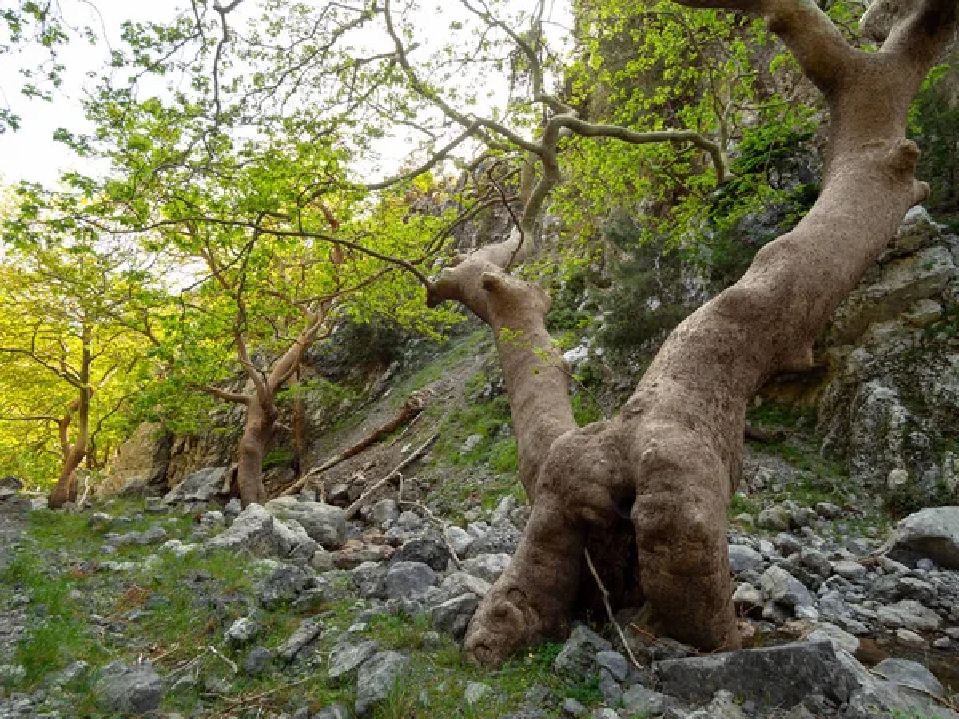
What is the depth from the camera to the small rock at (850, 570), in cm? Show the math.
Opposite edges: (835, 562), (864, 577)
True span across the view: about 31.1 cm
Span in pixels = sqrt((864 - 835)^2 + (577 - 562)^2) = 33 px
Focal length: about 520 px
Distance from the camera = focal length * true span / span in pixels = 520 * 31.1 / 33 = 490.1 cm
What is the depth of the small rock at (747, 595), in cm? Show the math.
Opposite edges: (732, 597), (762, 597)
True span across the view: about 25.0 cm
Span in pixels = 762 - 732 = 30 px
Distance from the camera = focal length * true span / span in pixels = 520 * 25.0 / 30 = 433.3 cm
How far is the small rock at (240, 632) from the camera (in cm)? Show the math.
Opposite edges: (254, 618), (231, 646)
True span across the view: about 26.7 cm
Span in pixels = sqrt((254 - 231)^2 + (646 - 618)^2) = 36 px
Distance from the camera = focal length * true span / span in pixels = 520 * 26.7 / 36 = 385.7 cm
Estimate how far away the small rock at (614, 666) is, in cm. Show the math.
Opposite edges: (597, 652), (627, 675)
True span across the view: about 22.9 cm
Span in pixels = sqrt((627 - 597)^2 + (675 - 652)^2) = 38 px
Distance from the camera = focal length * true span / span in pixels = 520 * 22.9 / 38 = 313.4 cm
